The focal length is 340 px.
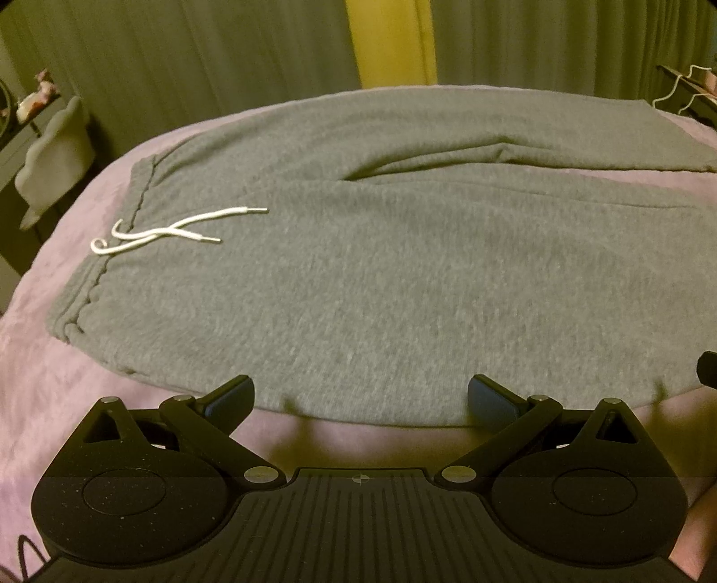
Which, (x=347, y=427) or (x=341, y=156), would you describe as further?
(x=341, y=156)

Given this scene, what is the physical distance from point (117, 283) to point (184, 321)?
12.4 centimetres

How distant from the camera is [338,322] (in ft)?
0.733

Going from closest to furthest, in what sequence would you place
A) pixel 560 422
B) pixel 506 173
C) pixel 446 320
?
pixel 560 422
pixel 446 320
pixel 506 173

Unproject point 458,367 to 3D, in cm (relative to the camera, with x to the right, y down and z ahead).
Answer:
(5.9, 3.8, 19.3)

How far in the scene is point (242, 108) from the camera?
105.1 centimetres

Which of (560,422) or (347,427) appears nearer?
(560,422)

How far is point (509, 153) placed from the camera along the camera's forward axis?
305 mm

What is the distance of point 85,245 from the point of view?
13.97 inches

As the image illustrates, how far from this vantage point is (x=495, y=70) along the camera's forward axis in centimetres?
87.9

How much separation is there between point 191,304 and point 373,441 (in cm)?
18.0

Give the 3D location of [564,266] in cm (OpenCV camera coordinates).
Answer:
(15.7, -2.8, 22.2)

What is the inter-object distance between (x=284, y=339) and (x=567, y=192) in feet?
0.951

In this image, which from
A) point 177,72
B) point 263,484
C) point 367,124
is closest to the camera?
point 263,484

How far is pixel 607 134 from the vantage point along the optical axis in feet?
1.082

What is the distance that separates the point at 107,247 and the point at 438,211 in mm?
371

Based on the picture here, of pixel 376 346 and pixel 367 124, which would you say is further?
pixel 367 124

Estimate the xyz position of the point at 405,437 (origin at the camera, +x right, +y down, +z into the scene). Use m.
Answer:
(0.025, 0.074, 0.175)

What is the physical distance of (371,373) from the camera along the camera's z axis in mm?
198

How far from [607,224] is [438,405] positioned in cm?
22.9

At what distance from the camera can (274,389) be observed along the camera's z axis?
0.657 ft

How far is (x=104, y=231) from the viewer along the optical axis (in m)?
0.357

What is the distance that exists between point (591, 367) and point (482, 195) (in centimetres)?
17.2
